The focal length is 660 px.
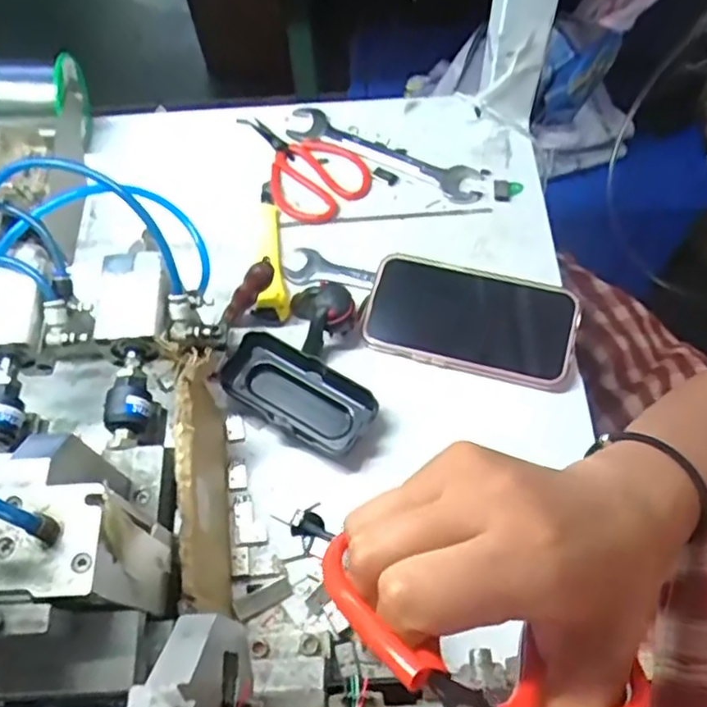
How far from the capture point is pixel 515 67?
1.729 ft

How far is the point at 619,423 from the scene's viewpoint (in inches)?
21.49

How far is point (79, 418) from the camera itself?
0.475 m

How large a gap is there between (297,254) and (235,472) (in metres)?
0.183

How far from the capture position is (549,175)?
975 mm

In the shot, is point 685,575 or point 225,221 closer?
point 685,575

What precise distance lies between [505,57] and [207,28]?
1.127 metres

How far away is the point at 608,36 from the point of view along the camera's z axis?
83.9cm

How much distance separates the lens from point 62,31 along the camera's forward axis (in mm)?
1700

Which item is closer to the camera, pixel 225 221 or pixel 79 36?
pixel 225 221

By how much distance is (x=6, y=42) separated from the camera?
5.750ft

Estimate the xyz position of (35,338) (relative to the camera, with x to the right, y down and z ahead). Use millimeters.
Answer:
(-191, -9, 397)

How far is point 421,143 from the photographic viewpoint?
0.597 metres

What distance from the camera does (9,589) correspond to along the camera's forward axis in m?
0.241

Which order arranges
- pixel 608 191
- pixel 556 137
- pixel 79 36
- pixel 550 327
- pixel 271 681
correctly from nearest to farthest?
1. pixel 271 681
2. pixel 550 327
3. pixel 556 137
4. pixel 608 191
5. pixel 79 36

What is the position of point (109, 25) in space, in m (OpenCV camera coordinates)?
(-0.604, -0.811, 1.640)

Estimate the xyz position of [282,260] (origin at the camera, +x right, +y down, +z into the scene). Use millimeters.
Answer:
(-57, -74, 525)

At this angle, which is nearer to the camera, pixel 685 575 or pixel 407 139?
pixel 685 575

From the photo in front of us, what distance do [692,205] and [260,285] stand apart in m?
0.828

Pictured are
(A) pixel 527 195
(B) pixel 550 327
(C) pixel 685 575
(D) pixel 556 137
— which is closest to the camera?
(C) pixel 685 575

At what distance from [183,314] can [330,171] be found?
23.1 cm

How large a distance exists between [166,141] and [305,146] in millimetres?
128

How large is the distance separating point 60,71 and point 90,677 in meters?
0.466
